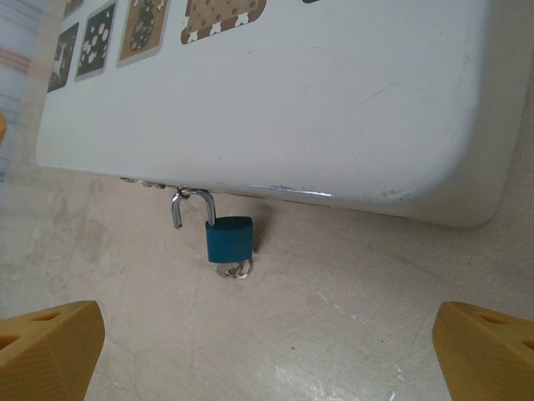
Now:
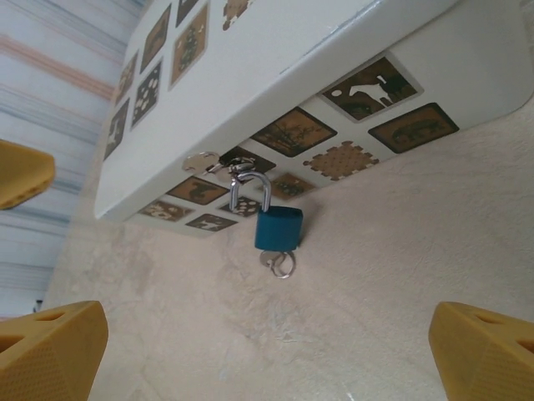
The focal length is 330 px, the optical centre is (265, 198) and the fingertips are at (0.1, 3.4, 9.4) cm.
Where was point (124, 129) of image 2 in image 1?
[69, 70]
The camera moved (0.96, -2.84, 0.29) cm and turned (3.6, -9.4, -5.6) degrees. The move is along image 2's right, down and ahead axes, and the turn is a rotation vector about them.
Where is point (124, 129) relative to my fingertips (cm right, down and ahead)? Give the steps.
Match in image 1: (69, 70)
Lens distortion: small
Corrected for the turn = (69, 70) rotated by (-3.6, 9.4, 5.6) degrees = (150, 88)
Parallax in y = 88 − 129 = -41 px
Pixels from centre = 88 − 198 = -110 px
Depth = (focal length × move down − pixels from centre × move ahead) ÷ parallax = (330 × (-2.84) − (-110) × 0.29) ÷ (-41) = (-937.2 − (-31.9)) ÷ (-41) = -905.3 ÷ (-41) = 22.1 cm
Right of the camera = (x − centre x) × depth ÷ focal length = (124 − 265) × 22.1 ÷ 330 = -9.4 cm
Down from the camera = (y − centre y) × depth ÷ focal length = (129 − 198) × 22.1 ÷ 330 = -4.6 cm
From the fingertips = (right, down, depth) − fingertips = (-9.4, -4.6, 22.1) − (0.1, 3.4, 9.4) = (-9.5, -8.0, 12.7) cm
Would closing now pinch that exact spot? no
